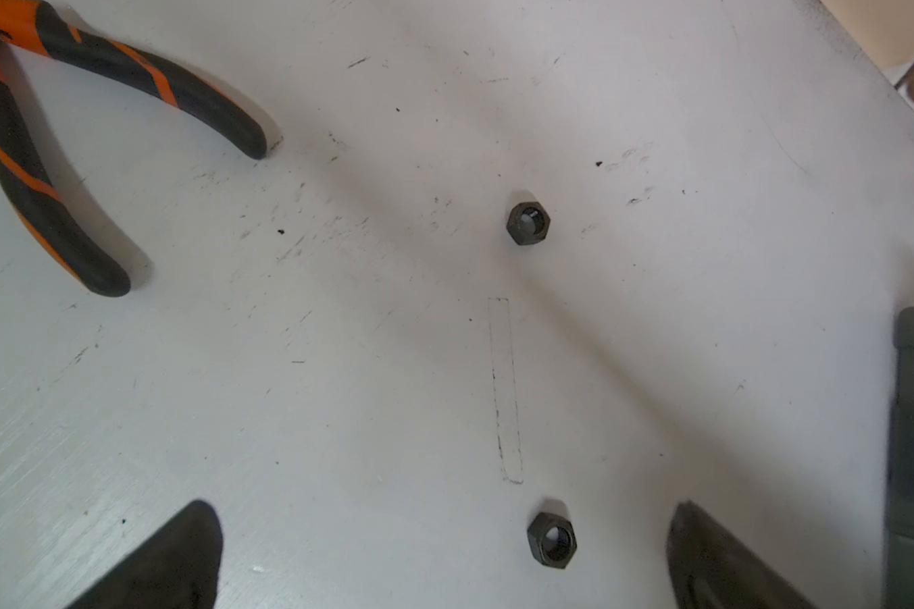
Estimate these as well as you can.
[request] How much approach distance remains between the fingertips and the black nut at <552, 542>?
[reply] approx. 86 mm
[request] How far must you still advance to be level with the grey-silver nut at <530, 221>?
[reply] approx. 176 mm
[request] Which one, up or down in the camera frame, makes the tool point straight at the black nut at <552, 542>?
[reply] down
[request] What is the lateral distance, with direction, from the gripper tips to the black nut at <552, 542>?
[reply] 56 mm right
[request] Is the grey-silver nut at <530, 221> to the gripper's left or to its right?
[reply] right
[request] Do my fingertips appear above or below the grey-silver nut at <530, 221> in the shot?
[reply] below
